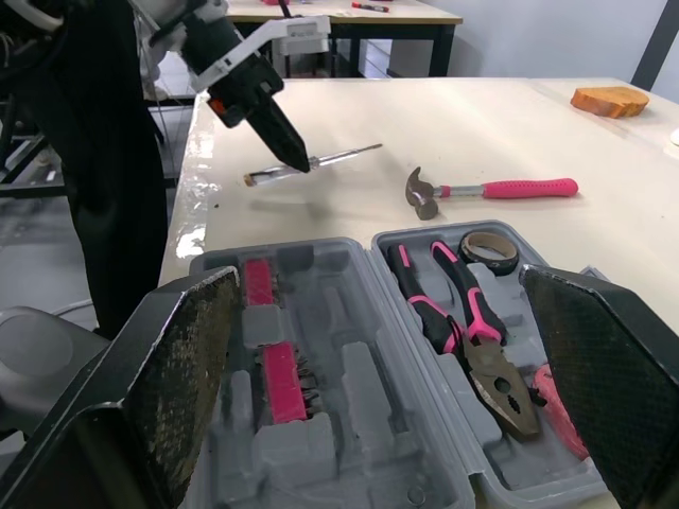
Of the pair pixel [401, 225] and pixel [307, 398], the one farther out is pixel [401, 225].
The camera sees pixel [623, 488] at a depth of 0.066 m.
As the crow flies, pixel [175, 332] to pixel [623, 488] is 0.076 m.
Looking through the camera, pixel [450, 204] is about 0.382 m away.
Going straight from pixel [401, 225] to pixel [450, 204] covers 0.061 m.
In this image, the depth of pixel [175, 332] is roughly 0.067 m.
